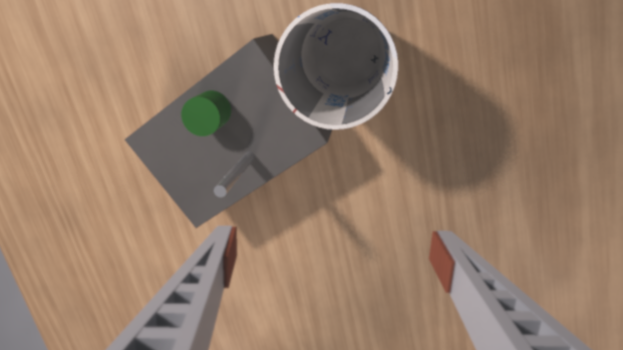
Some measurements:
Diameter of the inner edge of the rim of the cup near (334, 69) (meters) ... 0.056 metres
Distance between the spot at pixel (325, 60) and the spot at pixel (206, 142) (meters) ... 0.097 metres
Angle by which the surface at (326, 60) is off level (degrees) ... 0°
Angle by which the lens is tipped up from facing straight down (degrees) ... 21°
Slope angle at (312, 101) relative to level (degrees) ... 88°
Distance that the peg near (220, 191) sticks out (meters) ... 0.059 metres
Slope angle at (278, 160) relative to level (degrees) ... 0°
